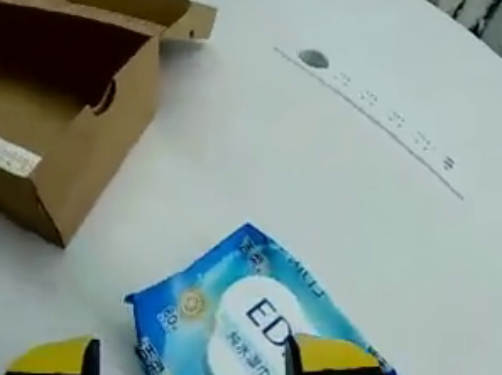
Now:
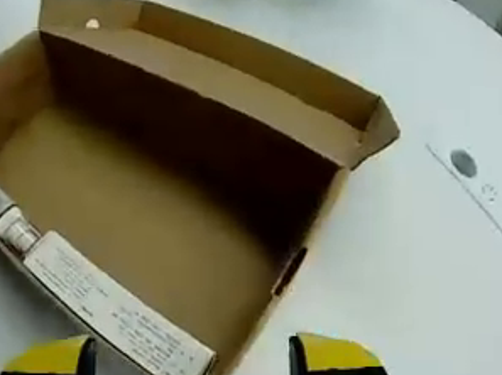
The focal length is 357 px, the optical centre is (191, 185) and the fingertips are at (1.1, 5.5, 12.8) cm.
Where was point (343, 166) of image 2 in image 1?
[153, 36]
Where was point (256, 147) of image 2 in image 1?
[97, 41]
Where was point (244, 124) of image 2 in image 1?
[86, 24]
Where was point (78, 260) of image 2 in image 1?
out of view
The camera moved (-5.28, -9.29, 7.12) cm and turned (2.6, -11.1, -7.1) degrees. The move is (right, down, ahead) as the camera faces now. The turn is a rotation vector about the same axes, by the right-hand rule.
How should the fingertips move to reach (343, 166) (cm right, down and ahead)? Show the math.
Same point in image 1: (153, 36)
Lens distortion: too large to triangulate
Depth ≈ 19.6 cm
Right of the camera ≈ 9.0 cm
Down from the camera ≈ -1.1 cm
Offset = (right, down, depth) − fingertips = (9.0, -1.1, 19.6) − (1.1, 5.5, 12.8) = (7.9, -6.6, 6.8) cm
Would closing now pinch that exact spot? no
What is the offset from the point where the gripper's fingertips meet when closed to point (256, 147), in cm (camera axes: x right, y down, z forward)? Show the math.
Same point in image 1: (97, 41)
Lens distortion: too large to triangulate
Depth ≈ 23.1 cm
Right of the camera = (x − centre x) × depth / focal length = (256 − 191) × 23.1 / 357 = 4.2 cm
Down from the camera = (y − centre y) × depth / focal length = (147 − 185) × 23.1 / 357 = -2.5 cm
Offset = (right, down, depth) − fingertips = (4.2, -2.5, 23.1) − (1.1, 5.5, 12.8) = (3.1, -8.0, 10.3) cm
Would closing now pinch that exact spot? no
